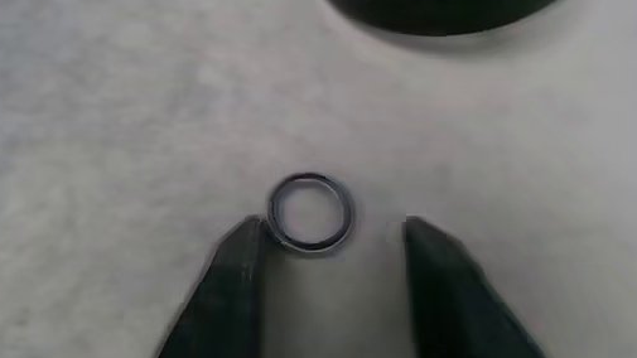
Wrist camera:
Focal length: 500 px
estimated width of the tiny washer:
19 mm
